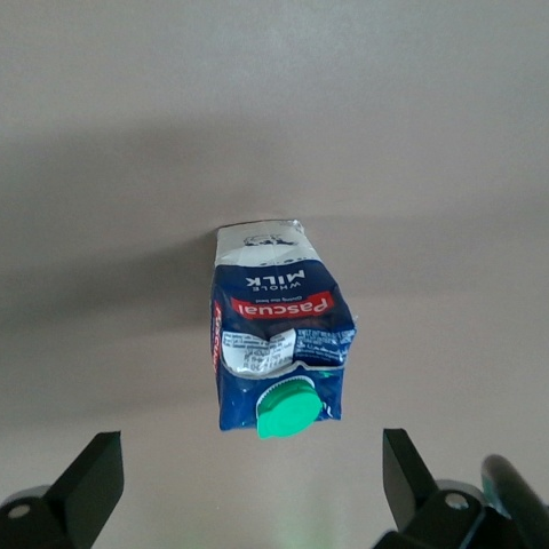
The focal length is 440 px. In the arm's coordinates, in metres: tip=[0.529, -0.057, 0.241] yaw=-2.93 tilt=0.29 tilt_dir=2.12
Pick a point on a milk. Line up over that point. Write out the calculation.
Milk: at (279, 343)
Spot straight below the gripper: (247, 367)
Gap right in the picture ≈ 0.015 m
Gap up in the picture ≈ 0.011 m
Picture right, in the arm's axes = (cos(yaw), sin(yaw)) = (cos(-2.93), sin(-2.93)) = (-0.978, -0.210)
Picture up, in the arm's axes = (-sin(yaw), cos(yaw)) = (0.210, -0.978)
Move = gap right · picture right + gap up · picture up = 0.015 · (-0.978, -0.210) + 0.011 · (0.210, -0.978) = (-0.012, -0.014) m
New position = tip + move = (0.529, -0.057) + (-0.012, -0.014) = (0.517, -0.071) m
Length of the move = √((-0.012)² + (-0.014)²) = 0.018 m
Lined up already (within 0.02 m)? 0.018 < 0.02, so yes
